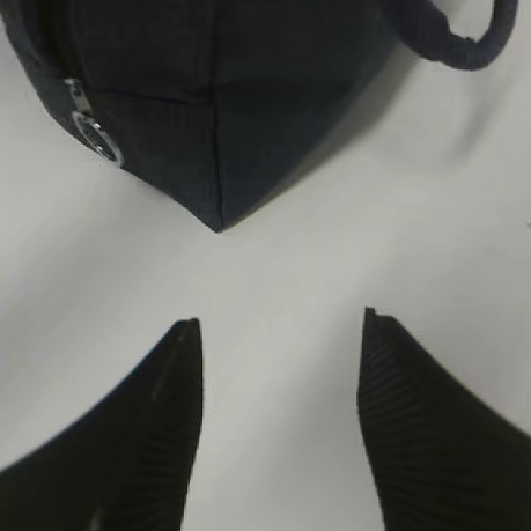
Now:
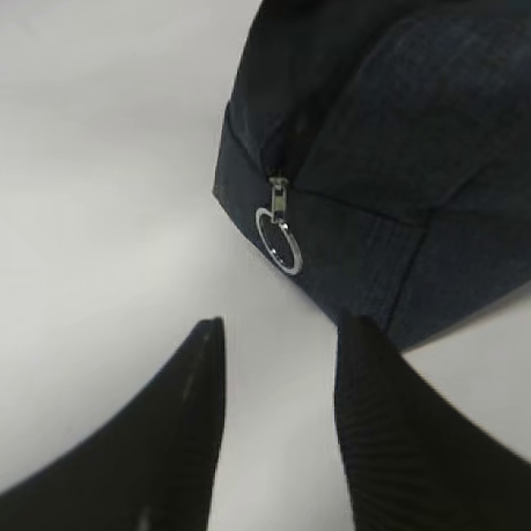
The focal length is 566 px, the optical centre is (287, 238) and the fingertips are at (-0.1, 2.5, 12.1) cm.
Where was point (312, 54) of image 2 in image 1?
out of view
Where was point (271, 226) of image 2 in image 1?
[87, 126]
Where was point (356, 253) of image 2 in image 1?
[168, 138]
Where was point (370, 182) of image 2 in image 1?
[146, 73]
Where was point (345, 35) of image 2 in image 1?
out of view
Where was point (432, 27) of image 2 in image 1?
out of view
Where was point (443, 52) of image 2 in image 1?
out of view
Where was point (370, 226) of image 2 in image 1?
[167, 112]
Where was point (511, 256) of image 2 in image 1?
[297, 112]
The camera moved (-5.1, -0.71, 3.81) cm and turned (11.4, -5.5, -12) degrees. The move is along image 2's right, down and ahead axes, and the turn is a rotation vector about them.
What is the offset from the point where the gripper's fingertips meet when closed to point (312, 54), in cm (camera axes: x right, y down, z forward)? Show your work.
Same point in image 1: out of view, so can't triangulate
Estimated depth ≈ 17.0 cm
Right of the camera = (x - centre x) × depth / focal length = (312 - 287) × 17.0 / 566 = 0.8 cm
Down from the camera = (y - centre y) × depth / focal length = (54 - 238) × 17.0 / 566 = -5.5 cm
Offset = (right, down, depth) - fingertips = (0.8, -5.5, 17.0) - (-0.1, 2.5, 12.1) = (0.9, -8.0, 4.9) cm
Between the fingers? no
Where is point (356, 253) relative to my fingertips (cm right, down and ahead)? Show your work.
Same point in image 1: (168, 138)
Lens distortion: small
Without the rotation = (168, 138) rotated by (-11.4, 5.5, 12) degrees = (236, 235)
Parallax in x = 236 - 356 = -120 px
Pixels from centre = 236 - 287 = -51 px
Depth = (focal length × move right - pixels from centre × move ahead) / parallax = (566 × (-5.1) - (-51) × 3.81) / (-120) = (-2886.6 - (-194.31)) / (-120) = -2692.29 / (-120) = 22.4 cm
Right of the camera = (x - centre x) × depth / focal length = (356 - 287) × 22.4 / 566 = 2.7 cm
Down from the camera = (y - centre y) × depth / focal length = (253 - 238) × 22.4 / 566 = 0.6 cm
Offset = (right, down, depth) - fingertips = (2.7, 0.6, 22.4) - (-0.1, 2.5, 12.1) = (2.8, -1.9, 10.3) cm
Between the fingers? no
